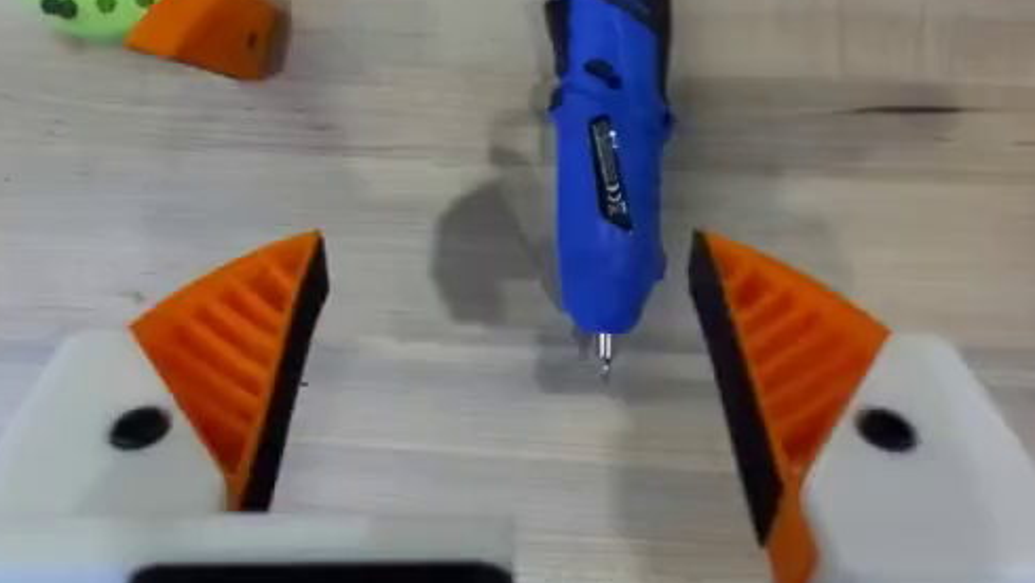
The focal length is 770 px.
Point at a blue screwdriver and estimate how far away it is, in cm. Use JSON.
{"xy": [609, 13], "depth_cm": 32.9}
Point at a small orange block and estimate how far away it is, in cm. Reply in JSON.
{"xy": [210, 24], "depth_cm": 31.2}
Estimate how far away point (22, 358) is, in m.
0.400
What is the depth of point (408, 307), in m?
0.384
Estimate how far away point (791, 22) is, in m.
0.360
